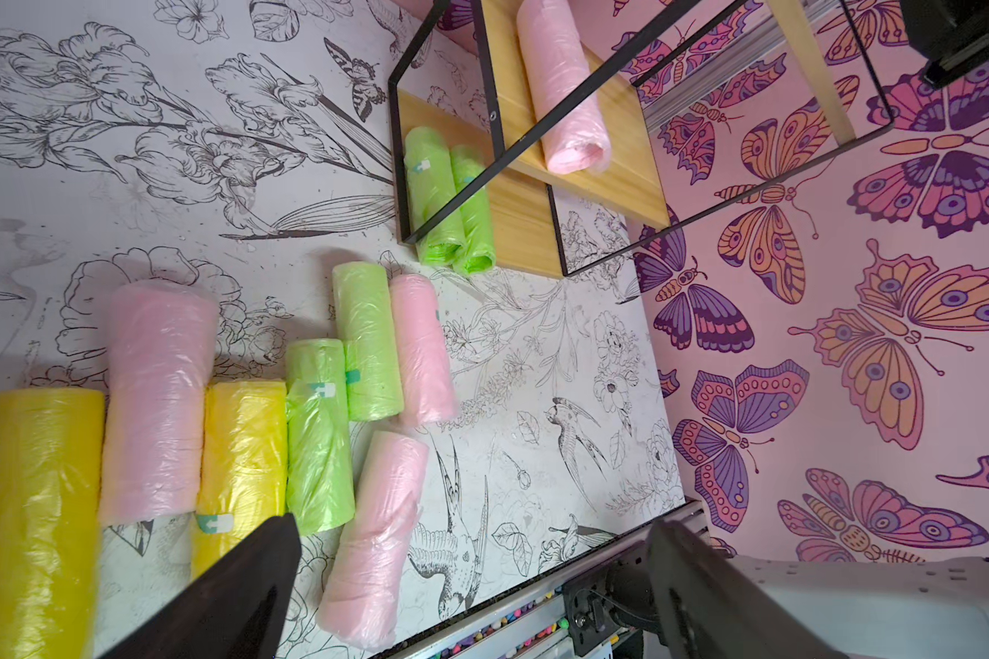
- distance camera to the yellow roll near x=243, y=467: 24.7 cm
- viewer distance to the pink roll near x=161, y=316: 24.0 cm
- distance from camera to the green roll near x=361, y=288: 33.7 cm
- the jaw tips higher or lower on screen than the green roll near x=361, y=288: Lower
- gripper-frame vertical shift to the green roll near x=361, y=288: 3.5 cm down
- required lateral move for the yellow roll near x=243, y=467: Left
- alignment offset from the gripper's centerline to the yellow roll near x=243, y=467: 15.4 cm to the left, then 10.1 cm down
